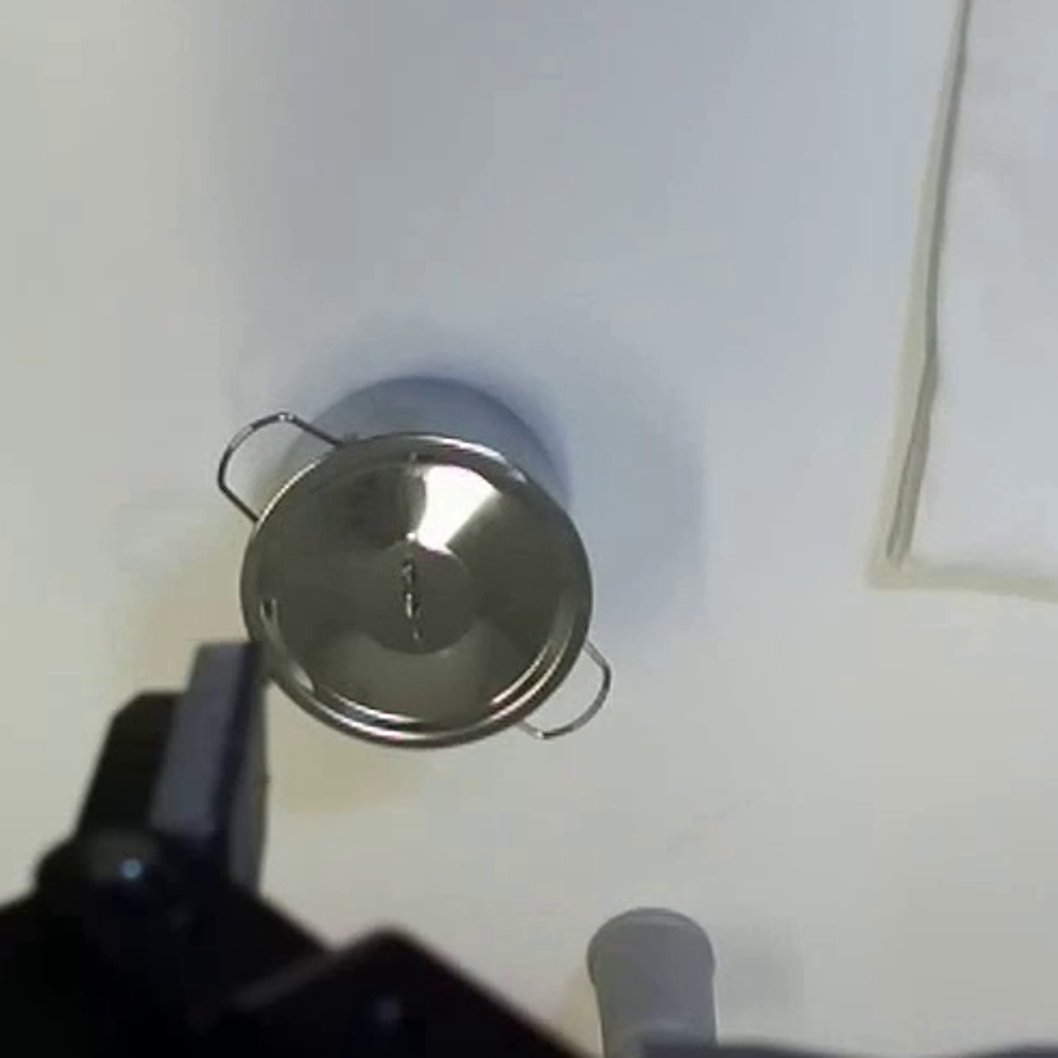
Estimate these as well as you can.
the lid distance from lens = 0.445 m
the lid - width = 0.097 m
